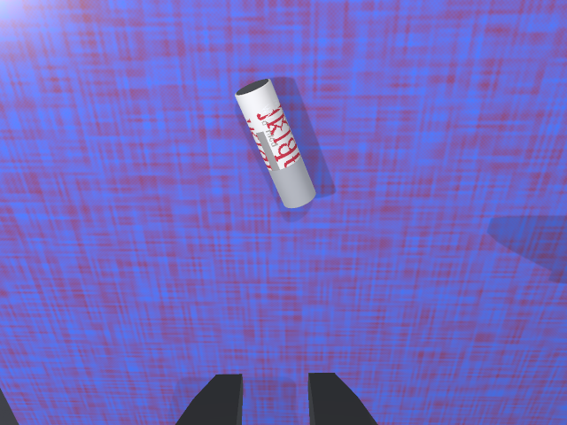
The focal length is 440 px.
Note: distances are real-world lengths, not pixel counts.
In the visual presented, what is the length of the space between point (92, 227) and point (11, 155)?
44mm

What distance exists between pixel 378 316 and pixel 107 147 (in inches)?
5.99

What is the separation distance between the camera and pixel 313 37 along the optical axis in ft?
0.516

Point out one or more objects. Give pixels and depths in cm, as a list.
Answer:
- battery (275, 142): 16.3 cm

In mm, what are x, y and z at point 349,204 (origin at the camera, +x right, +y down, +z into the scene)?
(29, -4, 191)

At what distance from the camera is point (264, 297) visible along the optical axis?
0.721 feet

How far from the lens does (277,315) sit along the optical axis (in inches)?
8.88

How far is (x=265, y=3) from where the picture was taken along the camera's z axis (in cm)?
15.2

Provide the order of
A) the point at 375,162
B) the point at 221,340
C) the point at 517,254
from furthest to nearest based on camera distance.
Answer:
the point at 221,340 > the point at 517,254 > the point at 375,162

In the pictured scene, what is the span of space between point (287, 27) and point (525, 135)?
103mm

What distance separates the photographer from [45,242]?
20.6 centimetres

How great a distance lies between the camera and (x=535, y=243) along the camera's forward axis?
199 mm

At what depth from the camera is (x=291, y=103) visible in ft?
0.556

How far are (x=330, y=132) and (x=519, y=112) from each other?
0.073 m

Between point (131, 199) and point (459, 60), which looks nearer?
point (459, 60)

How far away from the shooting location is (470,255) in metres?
0.204

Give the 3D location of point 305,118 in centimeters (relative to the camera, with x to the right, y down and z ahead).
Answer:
(0.9, -3.7, 17.2)

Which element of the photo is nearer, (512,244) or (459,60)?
(459,60)
